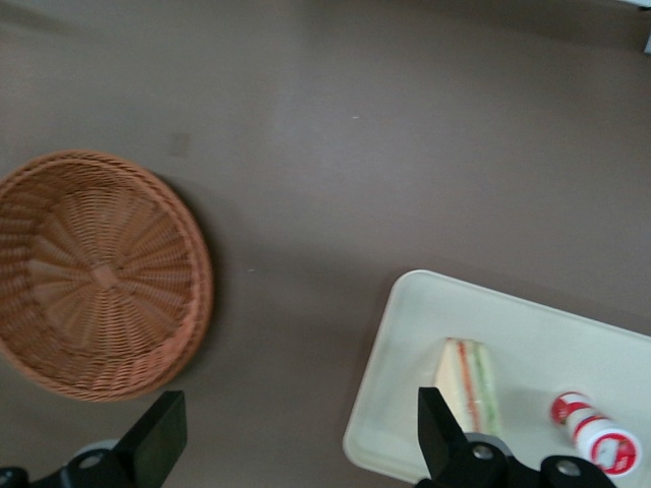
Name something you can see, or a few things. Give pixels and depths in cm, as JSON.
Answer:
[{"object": "reddish-brown wicker basket", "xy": [97, 275], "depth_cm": 49.4}, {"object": "sandwich", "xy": [470, 383], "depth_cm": 45.6}, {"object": "cream tray", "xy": [530, 334], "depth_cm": 47.2}, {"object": "small red-and-white cup", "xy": [598, 435], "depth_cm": 39.7}]

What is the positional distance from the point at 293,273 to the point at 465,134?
0.858ft

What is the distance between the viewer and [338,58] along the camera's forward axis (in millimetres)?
456

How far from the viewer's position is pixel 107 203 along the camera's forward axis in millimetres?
484

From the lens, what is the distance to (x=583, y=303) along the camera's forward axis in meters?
0.466

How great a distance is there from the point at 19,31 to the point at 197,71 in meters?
0.226

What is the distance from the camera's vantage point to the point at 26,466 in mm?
552

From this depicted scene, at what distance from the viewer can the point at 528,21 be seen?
0.435 m

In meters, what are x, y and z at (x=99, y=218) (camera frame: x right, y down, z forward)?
(-0.285, -0.040, 0.487)

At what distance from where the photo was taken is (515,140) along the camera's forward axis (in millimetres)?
451

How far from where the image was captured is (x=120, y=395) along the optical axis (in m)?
0.463

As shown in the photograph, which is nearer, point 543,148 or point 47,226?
point 543,148

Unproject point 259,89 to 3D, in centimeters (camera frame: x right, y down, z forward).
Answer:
(-8.2, -19.0, 46.7)

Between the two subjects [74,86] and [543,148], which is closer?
[543,148]

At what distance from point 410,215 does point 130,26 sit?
1.326 ft

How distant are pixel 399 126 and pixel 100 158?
0.337 meters

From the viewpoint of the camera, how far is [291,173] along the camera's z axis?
0.475 meters
